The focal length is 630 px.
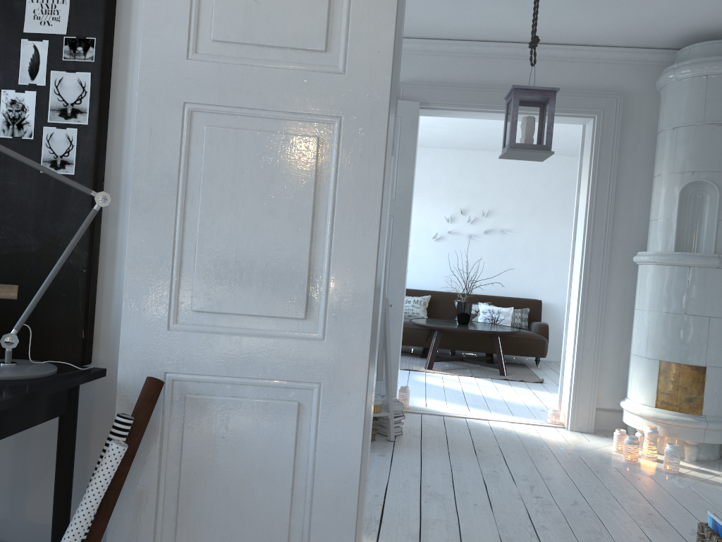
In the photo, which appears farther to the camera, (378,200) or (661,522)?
(661,522)

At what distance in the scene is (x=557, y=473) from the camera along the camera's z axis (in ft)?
11.7

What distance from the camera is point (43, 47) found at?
1793 mm

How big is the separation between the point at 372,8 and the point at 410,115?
3.05 m

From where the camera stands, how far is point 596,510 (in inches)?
120

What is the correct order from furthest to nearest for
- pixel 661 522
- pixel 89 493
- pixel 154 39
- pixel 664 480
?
1. pixel 664 480
2. pixel 661 522
3. pixel 154 39
4. pixel 89 493

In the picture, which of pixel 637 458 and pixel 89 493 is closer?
pixel 89 493

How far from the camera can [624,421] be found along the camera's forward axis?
172 inches

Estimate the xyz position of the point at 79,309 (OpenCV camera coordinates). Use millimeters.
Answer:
(-809, 77, 1796)

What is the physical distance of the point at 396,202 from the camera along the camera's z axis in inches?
184

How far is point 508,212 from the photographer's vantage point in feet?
28.2

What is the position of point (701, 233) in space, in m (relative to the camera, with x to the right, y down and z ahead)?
(2.24, -0.32, 4.12)

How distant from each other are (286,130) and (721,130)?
3.46 meters

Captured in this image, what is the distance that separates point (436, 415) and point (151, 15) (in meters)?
3.76

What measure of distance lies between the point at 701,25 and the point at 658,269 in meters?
1.59

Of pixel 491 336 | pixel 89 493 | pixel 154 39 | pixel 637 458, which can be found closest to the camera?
pixel 89 493

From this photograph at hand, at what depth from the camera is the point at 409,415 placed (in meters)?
4.73

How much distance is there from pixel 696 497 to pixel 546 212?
5.65m

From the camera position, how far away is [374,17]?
5.48 ft

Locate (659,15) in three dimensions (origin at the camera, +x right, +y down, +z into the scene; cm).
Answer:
(188, -168, 393)

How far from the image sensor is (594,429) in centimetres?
461

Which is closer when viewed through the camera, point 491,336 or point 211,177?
point 211,177

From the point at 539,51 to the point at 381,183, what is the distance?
3.46 meters
